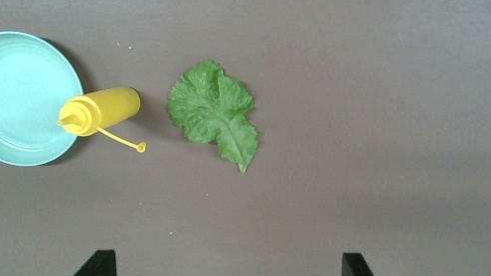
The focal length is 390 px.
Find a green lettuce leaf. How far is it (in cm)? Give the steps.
Pixel: (214, 115)
Opposite edges: (178, 80), (257, 148)
Size in the image = √((257 - 178)² + (148 - 80)²) = 104 px
True size ≈ 15.3 cm
Depth = focal length × true size / size in the image = 390 × 15.3 / 104 = 57.4 cm
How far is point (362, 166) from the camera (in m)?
0.577
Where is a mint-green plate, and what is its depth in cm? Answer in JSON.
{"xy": [7, 99], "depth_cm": 57.9}
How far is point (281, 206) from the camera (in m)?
0.594
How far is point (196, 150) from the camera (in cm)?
58.6
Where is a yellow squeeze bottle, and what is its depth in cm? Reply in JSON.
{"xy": [103, 109], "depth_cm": 46.2}
